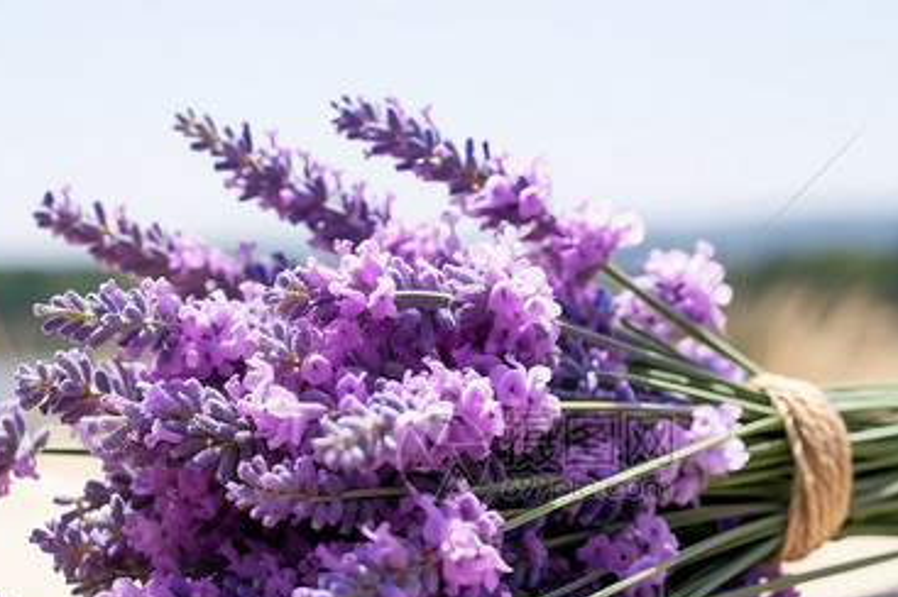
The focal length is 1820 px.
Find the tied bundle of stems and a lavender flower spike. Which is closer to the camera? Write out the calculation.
Tied bundle of stems: at (434, 490), depth ≈ 35.7 cm
Lavender flower spike: at (150, 248), depth ≈ 41.9 cm
Comparison: 35.7 < 41.9
Closer: tied bundle of stems
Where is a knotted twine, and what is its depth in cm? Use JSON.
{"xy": [811, 534], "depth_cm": 43.8}
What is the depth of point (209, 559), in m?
0.38
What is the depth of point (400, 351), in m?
0.37
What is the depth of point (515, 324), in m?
0.37
